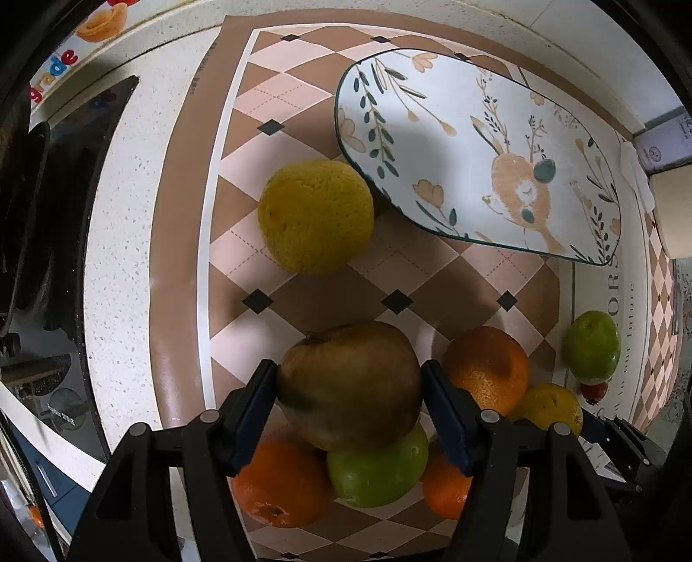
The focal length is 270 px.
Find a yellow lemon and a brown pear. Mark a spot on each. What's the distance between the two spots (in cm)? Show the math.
Yellow lemon: pixel (315, 216), depth ≈ 10.4 cm
Brown pear: pixel (350, 384), depth ≈ 9.2 cm
Gap across the image ≈ 6.5 cm
Depth gap = 10.4 - 9.2 = 1.2 cm
Straight-line distance = √(gap across the image² + depth gap²) = √(6.5² + 1.2²) = 6.6 cm
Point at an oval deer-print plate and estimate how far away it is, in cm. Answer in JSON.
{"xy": [475, 147], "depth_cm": 15.6}
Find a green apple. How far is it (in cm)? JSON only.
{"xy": [378, 471], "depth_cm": 11.1}
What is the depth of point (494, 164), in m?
0.157
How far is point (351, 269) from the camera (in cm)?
15.7
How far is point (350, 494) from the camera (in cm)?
11.1
